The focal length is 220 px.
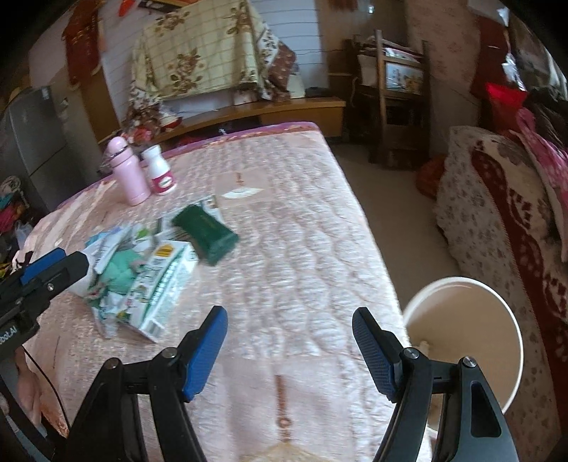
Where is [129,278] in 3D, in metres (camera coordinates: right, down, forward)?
(-0.187, 0.034, 0.207)

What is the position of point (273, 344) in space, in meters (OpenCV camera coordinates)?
(-0.013, 0.087, 0.187)

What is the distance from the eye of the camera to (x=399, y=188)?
3.559 ft

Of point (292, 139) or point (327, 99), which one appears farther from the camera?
point (327, 99)

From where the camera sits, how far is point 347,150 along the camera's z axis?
146.6 cm

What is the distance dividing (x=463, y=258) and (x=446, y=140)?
92.0 cm

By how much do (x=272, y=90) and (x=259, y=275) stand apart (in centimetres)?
145.1

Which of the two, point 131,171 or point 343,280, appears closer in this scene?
point 343,280

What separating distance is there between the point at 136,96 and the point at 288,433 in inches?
72.23

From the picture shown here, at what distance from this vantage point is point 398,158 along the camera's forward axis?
3.804ft

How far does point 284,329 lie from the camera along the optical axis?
0.196 m

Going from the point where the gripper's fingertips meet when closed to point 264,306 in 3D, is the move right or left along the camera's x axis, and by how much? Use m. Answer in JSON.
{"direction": "left", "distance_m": 0.024}

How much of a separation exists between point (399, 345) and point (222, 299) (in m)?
0.191

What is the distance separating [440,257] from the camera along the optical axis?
0.745 m

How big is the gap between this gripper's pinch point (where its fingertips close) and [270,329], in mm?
80

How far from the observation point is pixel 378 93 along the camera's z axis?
0.937m

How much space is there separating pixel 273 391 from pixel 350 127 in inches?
68.08

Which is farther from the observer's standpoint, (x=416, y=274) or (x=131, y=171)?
(x=416, y=274)

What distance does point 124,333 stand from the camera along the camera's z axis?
0.659 feet

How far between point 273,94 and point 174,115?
2.430 feet

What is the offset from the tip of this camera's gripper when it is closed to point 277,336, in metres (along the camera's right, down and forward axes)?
(-0.011, 0.044, 0.062)

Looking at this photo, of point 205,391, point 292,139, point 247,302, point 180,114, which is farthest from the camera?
point 180,114

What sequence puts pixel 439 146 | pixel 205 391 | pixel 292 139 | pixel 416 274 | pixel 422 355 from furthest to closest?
pixel 439 146, pixel 416 274, pixel 292 139, pixel 205 391, pixel 422 355

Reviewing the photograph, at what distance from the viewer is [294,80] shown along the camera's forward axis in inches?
46.43

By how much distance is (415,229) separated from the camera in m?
0.868

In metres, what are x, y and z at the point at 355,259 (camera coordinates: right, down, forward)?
(0.078, 0.010, 0.242)

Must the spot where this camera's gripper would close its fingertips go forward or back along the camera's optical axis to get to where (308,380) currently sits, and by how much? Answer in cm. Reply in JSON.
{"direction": "forward", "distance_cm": 3.1}
